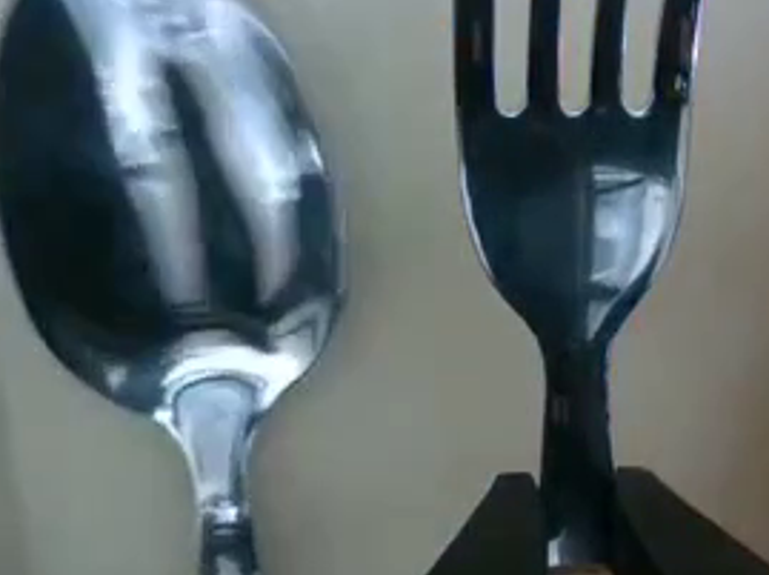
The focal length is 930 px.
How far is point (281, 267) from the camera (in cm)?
11.9
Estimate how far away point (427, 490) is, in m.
0.133
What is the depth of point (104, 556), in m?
0.125
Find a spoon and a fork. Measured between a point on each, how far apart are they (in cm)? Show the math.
Spoon: at (158, 173), depth ≈ 11.4 cm
Fork: at (573, 175), depth ≈ 9.7 cm
Difference across the image ≈ 4.9 cm
Depth difference = 11.4 - 9.7 = 1.7 cm
Total distance = sqrt(difference across the image^2 + depth difference^2) = sqrt(4.9^2 + 1.7^2) = 5.2 cm
